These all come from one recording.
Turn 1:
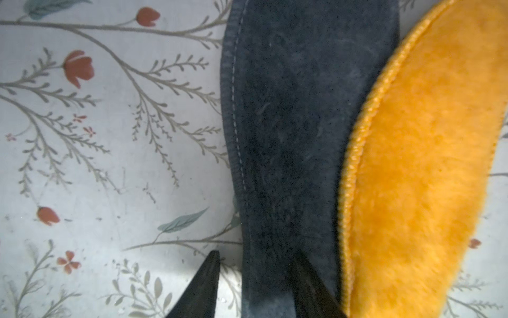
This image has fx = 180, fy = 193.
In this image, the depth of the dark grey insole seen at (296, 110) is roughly nine centimetres.
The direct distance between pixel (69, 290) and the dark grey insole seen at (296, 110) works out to sixteen centimetres.
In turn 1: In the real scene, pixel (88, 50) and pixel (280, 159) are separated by eleven centimetres, point to point.
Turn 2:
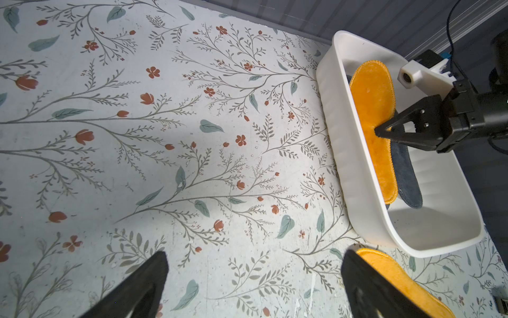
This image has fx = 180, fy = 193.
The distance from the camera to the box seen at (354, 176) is twenty-six centimetres.
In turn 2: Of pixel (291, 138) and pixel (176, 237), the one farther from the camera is pixel (291, 138).
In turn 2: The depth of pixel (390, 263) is twenty-eight centimetres.
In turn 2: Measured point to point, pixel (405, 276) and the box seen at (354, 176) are eighteen centimetres apart.
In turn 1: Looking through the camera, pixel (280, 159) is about nine centimetres away.
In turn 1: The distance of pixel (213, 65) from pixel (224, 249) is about nine centimetres.
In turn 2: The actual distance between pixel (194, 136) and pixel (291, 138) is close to fifteen centimetres.
